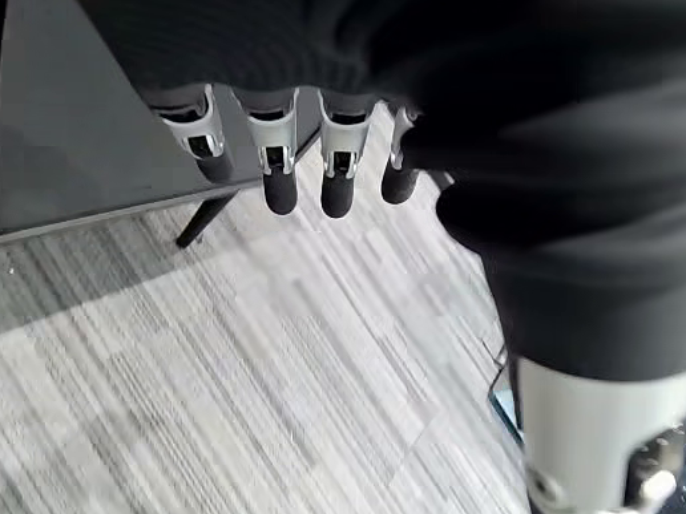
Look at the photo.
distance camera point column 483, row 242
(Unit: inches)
Roughly 2.8 inches from the viewpoint.
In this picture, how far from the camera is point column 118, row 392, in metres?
Depth: 0.576 metres.
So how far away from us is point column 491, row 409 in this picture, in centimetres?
Close to 111.7 centimetres.
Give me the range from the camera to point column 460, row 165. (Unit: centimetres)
Approximately 6.8 centimetres.
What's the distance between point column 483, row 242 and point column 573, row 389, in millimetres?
About 33 millimetres apart.
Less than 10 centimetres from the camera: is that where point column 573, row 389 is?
Yes
